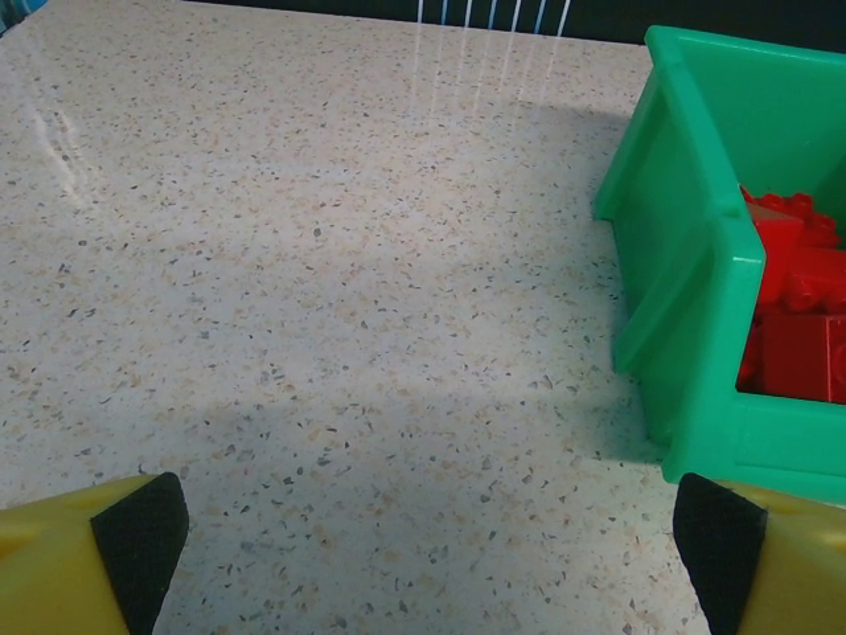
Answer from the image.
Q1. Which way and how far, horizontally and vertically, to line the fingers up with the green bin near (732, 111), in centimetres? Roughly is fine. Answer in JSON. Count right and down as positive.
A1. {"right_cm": 13, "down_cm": -5}

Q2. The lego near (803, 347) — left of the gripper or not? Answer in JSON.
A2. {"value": false}

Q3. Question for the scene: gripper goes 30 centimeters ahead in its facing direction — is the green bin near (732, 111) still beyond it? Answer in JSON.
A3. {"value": false}

